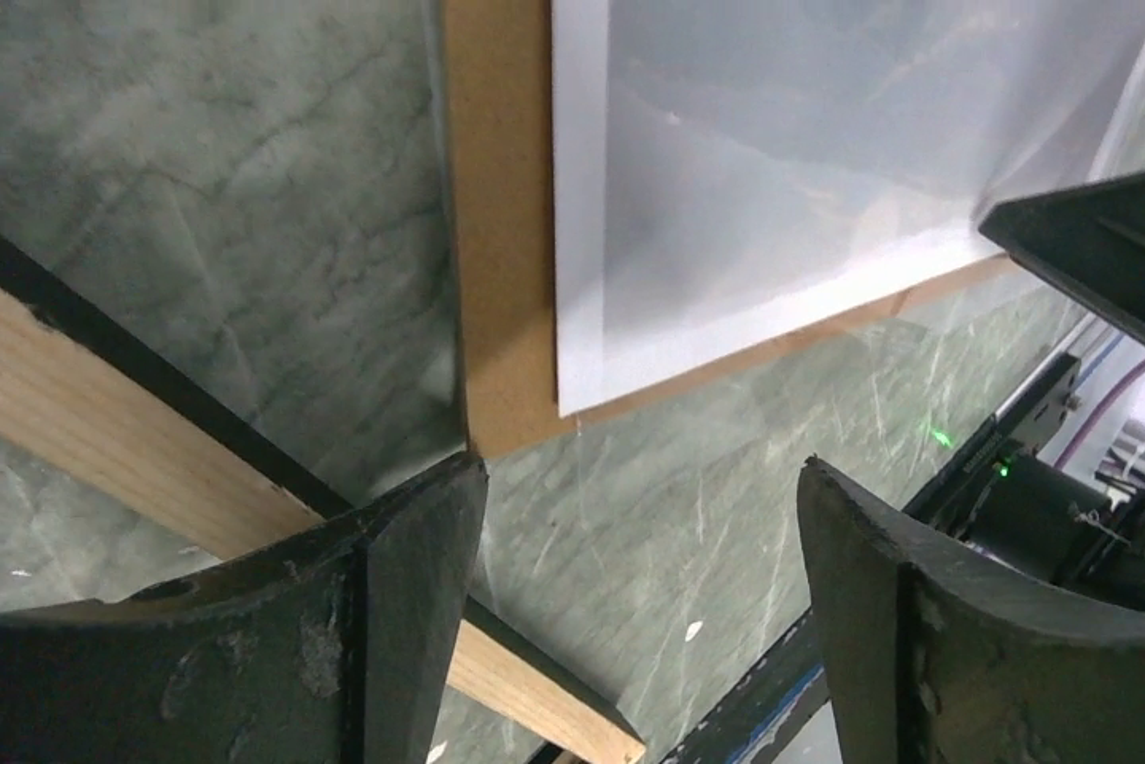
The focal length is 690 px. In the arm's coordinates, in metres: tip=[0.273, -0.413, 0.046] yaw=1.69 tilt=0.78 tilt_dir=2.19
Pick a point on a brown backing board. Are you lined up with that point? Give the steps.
Brown backing board: pixel (496, 31)
Spot straight below the gripper: (576, 419)
Gap right in the picture ≈ -0.010 m
Gap up in the picture ≈ 0.084 m
Picture right, in the arm's axes = (cos(yaw), sin(yaw)) = (cos(1.69), sin(1.69)) = (-0.119, 0.993)
Picture up, in the arm's axes = (-sin(yaw), cos(yaw)) = (-0.993, -0.119)
Move = gap right × picture right + gap up × picture up = -0.010 × (-0.119, 0.993) + 0.084 × (-0.993, -0.119) = (-0.082, -0.020) m
New position = tip + move = (0.273, -0.413) + (-0.082, -0.020) = (0.191, -0.433) m
Length of the move = √((-0.082)² + (-0.020)²) = 0.084 m
Lined up (within 0.02 m)? 0.084 ≥ 0.02, so no
